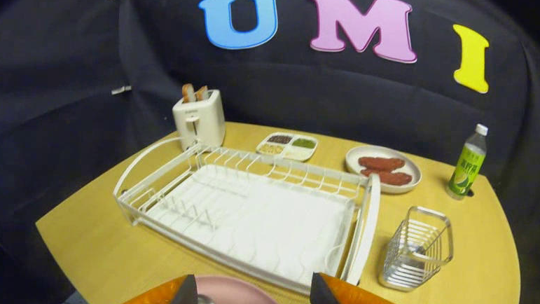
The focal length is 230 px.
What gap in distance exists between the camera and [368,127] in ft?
2.425

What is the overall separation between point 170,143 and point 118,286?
556 mm

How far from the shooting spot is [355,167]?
20.62 inches

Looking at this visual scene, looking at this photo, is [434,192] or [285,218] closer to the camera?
[285,218]

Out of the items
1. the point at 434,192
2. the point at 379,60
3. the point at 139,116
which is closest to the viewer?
the point at 434,192

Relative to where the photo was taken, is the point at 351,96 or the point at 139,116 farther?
the point at 139,116

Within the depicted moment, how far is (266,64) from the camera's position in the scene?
758mm

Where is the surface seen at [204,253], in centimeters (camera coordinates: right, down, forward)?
(-9.7, 17.0, 29.9)

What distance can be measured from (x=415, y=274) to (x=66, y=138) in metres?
1.181

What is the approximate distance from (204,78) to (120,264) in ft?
2.631

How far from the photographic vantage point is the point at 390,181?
17.80 inches

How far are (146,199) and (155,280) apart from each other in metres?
0.225

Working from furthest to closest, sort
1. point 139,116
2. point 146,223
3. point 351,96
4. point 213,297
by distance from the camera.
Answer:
point 139,116, point 351,96, point 146,223, point 213,297

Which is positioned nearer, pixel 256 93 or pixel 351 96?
pixel 351 96

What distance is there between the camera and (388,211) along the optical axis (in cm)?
39.0

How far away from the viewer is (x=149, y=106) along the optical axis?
3.162ft

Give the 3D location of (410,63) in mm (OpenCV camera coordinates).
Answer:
(446, -348, 581)

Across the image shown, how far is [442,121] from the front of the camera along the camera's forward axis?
24.44 inches

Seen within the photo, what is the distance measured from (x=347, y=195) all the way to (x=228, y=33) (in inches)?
29.00

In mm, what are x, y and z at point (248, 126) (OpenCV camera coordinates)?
(-78, -109, 835)

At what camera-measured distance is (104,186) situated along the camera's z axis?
50.2 cm

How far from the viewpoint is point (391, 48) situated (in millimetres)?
584

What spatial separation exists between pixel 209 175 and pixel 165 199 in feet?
0.402
